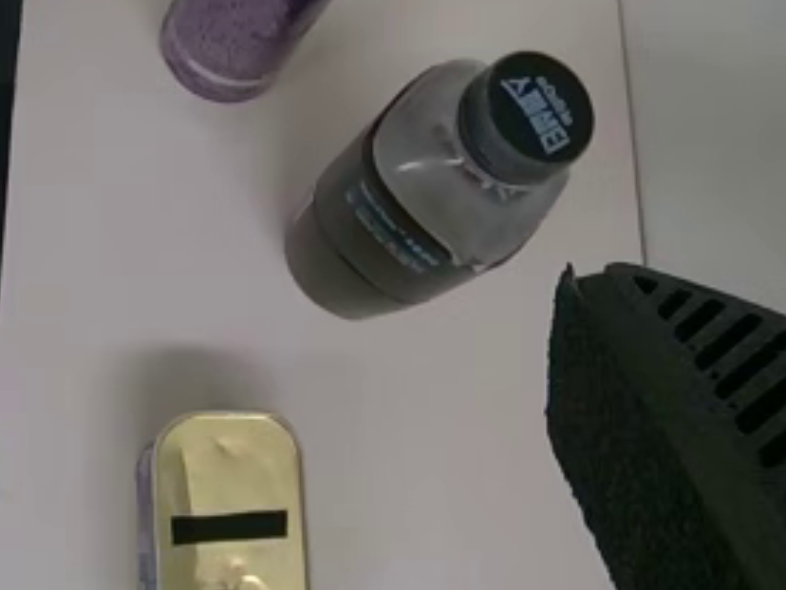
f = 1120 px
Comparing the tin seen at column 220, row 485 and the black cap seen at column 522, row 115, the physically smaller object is the black cap.
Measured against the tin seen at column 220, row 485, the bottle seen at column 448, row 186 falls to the right in the image.
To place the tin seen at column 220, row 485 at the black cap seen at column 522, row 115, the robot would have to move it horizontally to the right in the image.
